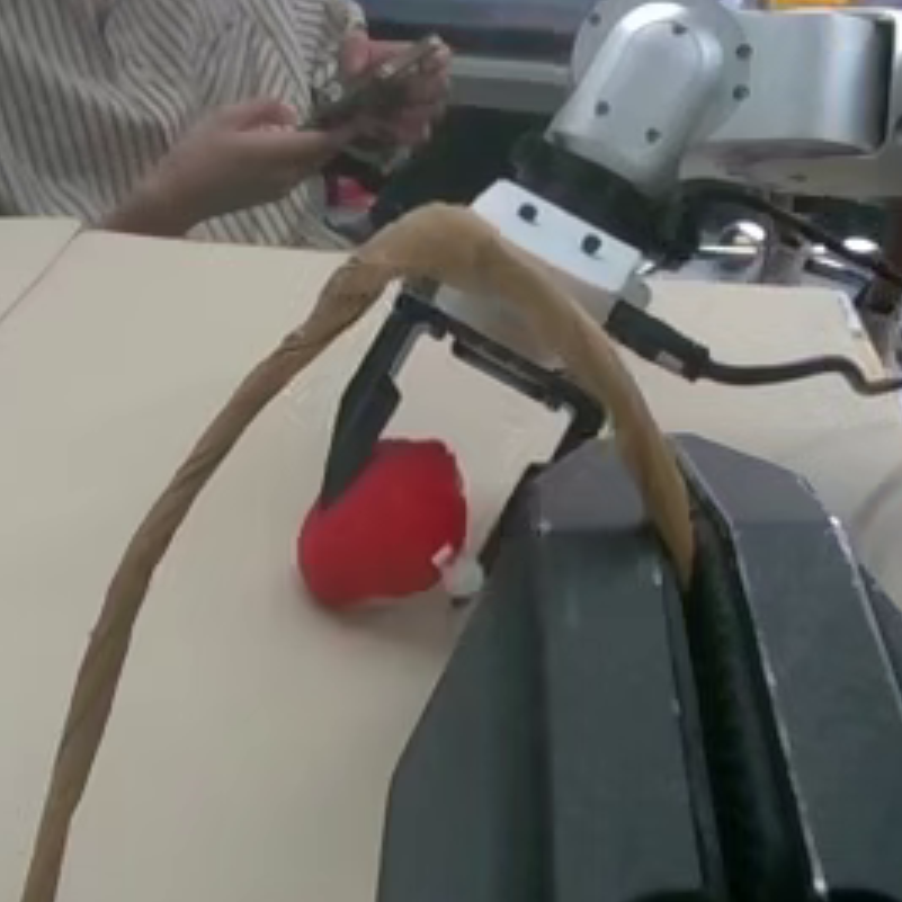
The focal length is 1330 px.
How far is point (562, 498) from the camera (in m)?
0.082
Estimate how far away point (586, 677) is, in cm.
6.6
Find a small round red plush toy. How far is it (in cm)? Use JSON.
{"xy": [390, 535], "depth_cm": 43.0}
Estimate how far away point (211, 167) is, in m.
0.921
